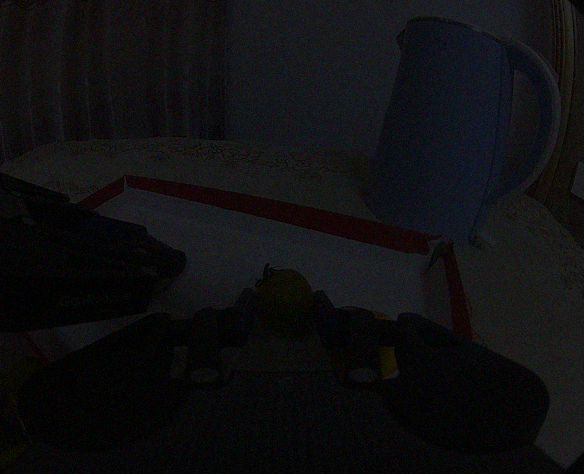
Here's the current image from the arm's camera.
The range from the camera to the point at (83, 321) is 7.1 cm.
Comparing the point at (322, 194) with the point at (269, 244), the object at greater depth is the point at (322, 194).
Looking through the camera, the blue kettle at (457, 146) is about 20.6 cm away.
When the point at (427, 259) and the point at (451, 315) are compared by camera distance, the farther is the point at (427, 259).
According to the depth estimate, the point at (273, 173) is 36.6 cm from the camera.
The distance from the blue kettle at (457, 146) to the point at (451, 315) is 15.7 cm.
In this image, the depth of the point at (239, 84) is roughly 108.6 cm.
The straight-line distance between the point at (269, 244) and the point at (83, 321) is 16.4 cm.
